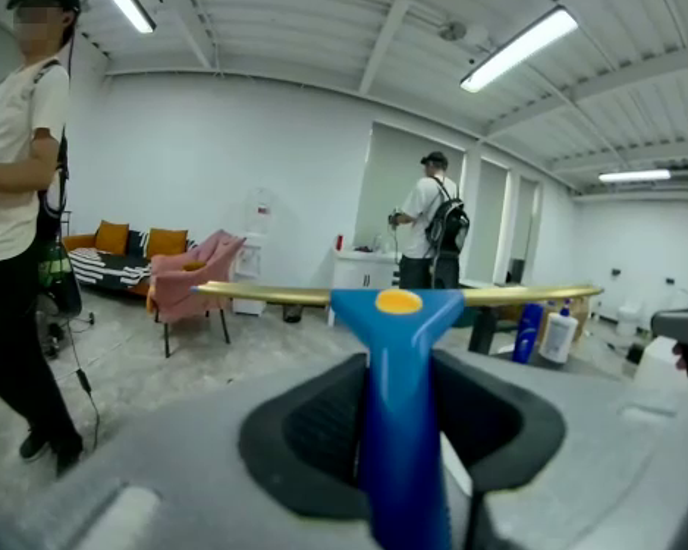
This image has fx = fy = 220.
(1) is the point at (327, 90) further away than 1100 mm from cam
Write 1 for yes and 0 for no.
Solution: 1
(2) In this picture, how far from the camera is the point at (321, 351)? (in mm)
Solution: 1839 mm
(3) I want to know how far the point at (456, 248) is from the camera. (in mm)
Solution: 1609 mm
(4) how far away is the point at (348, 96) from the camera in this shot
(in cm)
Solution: 221.2 cm
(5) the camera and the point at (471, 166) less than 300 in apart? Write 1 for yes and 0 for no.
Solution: 1
